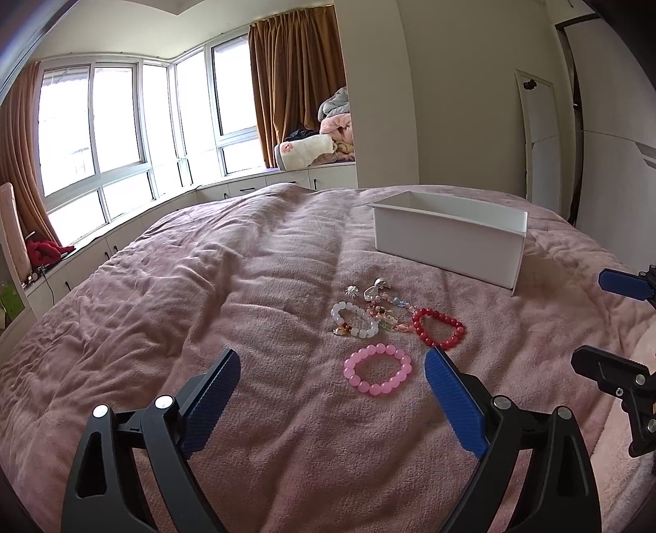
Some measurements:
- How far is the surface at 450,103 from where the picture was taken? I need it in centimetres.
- 113.1 cm
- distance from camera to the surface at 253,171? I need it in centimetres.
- 208.0 cm
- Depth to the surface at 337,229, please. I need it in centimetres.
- 58.6 cm
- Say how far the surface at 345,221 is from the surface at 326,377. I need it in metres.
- 0.472 m
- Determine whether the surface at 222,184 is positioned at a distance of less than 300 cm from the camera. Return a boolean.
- true
